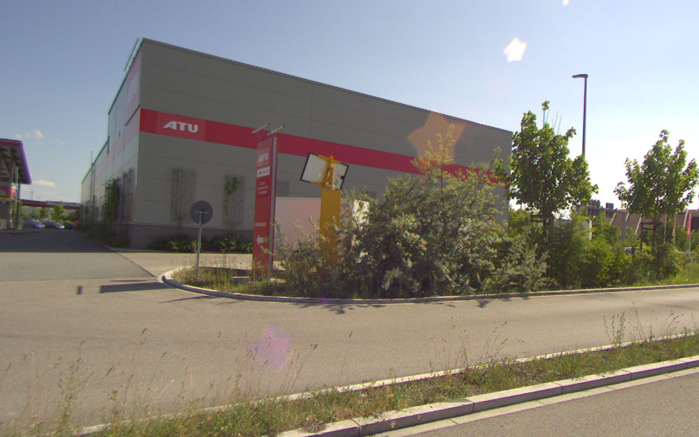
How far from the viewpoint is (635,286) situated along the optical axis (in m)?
13.2

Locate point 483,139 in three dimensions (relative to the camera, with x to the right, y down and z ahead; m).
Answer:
(9.60, -5.44, 33.69)

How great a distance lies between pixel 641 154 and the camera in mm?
18173

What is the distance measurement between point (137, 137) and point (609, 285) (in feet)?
65.5

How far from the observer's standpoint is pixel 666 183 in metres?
17.7

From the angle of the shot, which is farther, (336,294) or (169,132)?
(169,132)

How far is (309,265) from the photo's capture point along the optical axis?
1189cm

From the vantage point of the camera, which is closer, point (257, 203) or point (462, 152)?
point (257, 203)

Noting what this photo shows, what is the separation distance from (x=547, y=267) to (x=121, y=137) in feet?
77.4

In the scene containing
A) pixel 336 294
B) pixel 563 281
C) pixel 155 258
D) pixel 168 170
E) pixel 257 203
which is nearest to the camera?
pixel 336 294

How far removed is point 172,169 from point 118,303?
1525cm

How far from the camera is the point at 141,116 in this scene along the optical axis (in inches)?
877

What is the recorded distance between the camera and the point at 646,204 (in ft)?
61.6

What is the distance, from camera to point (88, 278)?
11507 millimetres

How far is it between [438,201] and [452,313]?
3812 millimetres

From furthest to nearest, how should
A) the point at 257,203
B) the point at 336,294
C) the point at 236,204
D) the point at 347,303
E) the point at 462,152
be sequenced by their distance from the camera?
the point at 462,152, the point at 236,204, the point at 257,203, the point at 336,294, the point at 347,303

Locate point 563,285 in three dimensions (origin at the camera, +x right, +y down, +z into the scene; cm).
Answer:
(584, 175, 1261)

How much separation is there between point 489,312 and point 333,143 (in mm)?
19798

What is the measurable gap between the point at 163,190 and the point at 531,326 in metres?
19.3

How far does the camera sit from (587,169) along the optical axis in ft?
46.4

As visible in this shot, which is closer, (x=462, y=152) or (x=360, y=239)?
(x=360, y=239)

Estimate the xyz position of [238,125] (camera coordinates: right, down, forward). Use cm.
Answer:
(-559, -451, 2460)

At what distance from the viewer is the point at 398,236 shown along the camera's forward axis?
478 inches
